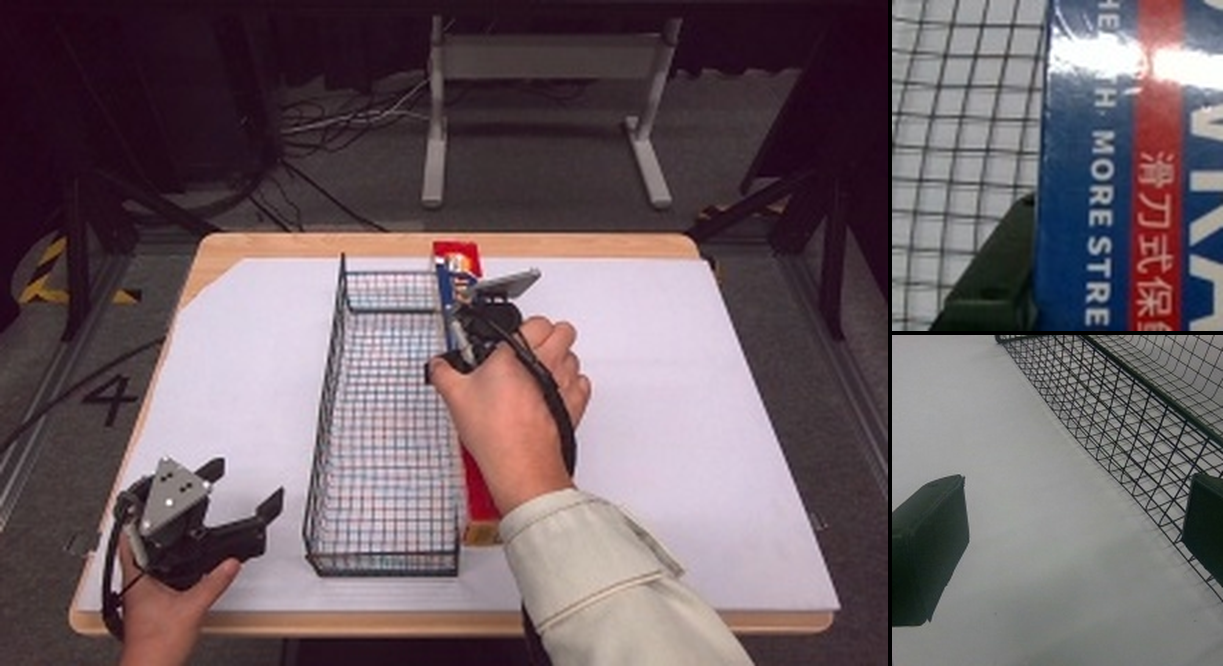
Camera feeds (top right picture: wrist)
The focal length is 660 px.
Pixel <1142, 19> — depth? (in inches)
That's 3.0 inches.

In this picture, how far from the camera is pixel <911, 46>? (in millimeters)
About 292 millimeters from the camera.

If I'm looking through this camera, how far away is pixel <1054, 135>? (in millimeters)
75 millimeters, roughly.

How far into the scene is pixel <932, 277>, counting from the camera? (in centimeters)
About 26.3 centimeters.

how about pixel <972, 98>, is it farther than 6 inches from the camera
yes

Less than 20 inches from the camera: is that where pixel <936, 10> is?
yes

